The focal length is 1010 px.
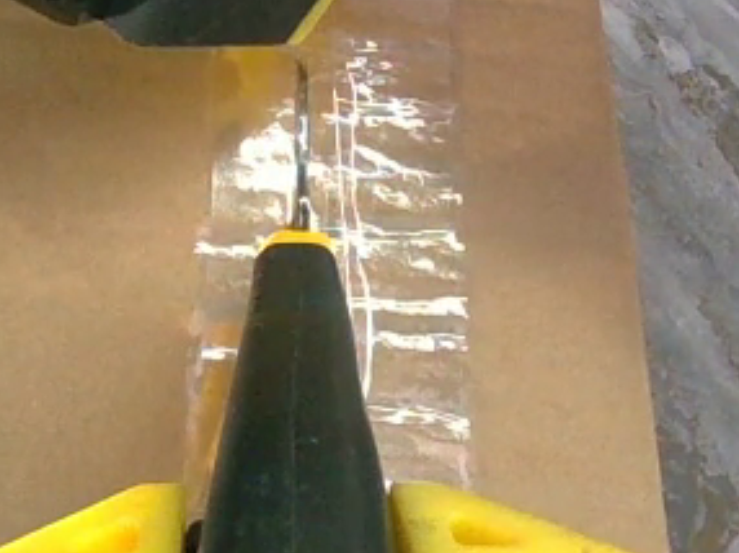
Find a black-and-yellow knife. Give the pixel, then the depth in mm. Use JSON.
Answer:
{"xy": [298, 419], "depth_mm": 89}

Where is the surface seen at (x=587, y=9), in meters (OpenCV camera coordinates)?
(0.046, -0.056, 0.211)

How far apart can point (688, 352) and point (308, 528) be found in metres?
0.332

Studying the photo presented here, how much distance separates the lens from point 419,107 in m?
0.197

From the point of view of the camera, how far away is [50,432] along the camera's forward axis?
16.5 centimetres

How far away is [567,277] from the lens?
0.193 metres

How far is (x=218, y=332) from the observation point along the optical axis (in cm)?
17.7

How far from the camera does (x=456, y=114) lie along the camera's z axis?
0.198 metres

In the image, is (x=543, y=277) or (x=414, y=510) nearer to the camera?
(x=414, y=510)

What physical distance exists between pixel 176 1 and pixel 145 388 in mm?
66

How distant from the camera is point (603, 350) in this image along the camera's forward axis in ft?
0.626

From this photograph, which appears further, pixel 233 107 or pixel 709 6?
pixel 709 6

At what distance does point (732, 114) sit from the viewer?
1.384 ft

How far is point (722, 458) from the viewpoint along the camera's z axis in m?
0.377

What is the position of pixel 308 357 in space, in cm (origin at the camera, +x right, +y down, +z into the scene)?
(-0.6, 0.8, 9.8)

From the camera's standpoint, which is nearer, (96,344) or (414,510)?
(414,510)

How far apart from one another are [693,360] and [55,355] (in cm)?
27.6

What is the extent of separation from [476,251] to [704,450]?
0.219 meters
